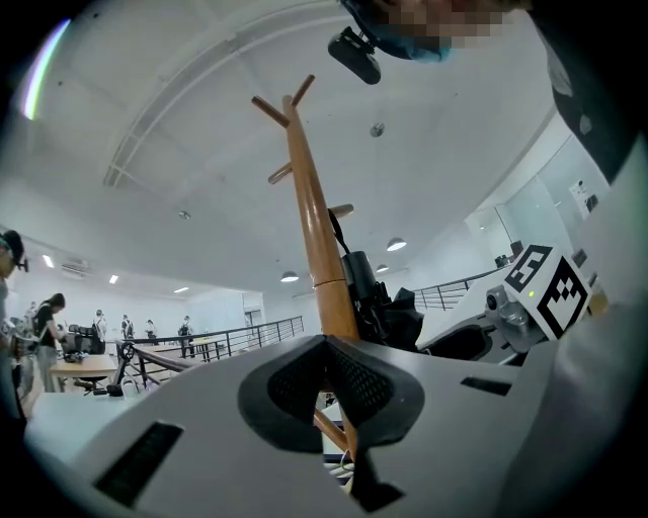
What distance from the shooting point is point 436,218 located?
143.52 inches

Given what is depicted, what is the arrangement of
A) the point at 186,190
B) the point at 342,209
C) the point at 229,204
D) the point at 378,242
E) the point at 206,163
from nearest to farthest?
the point at 342,209
the point at 206,163
the point at 186,190
the point at 229,204
the point at 378,242

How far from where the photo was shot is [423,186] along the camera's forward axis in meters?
2.817

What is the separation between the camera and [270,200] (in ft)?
9.702

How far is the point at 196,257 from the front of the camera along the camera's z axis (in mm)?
3445

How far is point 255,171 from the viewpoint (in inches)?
89.80

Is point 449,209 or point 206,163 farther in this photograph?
point 449,209

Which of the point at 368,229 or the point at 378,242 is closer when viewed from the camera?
the point at 368,229

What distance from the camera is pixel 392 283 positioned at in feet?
22.054

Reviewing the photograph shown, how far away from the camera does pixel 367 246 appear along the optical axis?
5244 millimetres

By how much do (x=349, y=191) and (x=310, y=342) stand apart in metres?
3.373

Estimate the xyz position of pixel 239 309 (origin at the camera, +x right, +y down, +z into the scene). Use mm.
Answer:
(-3032, 1767, 4987)

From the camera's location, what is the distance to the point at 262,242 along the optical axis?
4.043 meters

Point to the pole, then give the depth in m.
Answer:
[309,203], 0.162 m

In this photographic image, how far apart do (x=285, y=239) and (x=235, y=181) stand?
2116 millimetres

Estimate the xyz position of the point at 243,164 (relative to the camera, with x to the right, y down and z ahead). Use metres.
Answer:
(-1.307, -1.570, 2.097)

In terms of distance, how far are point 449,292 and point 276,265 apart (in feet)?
18.360

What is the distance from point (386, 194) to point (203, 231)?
4226mm
